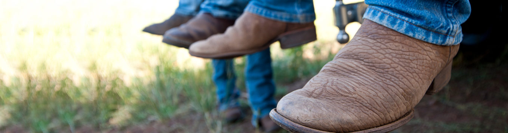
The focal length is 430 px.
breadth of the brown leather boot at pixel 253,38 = 9.2 cm.
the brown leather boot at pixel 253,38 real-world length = 29.2 cm.
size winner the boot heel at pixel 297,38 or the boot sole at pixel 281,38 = The boot sole.
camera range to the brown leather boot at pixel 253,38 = 98.5 cm.
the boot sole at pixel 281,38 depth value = 101.7 cm.
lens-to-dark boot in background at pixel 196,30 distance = 109.3 cm.
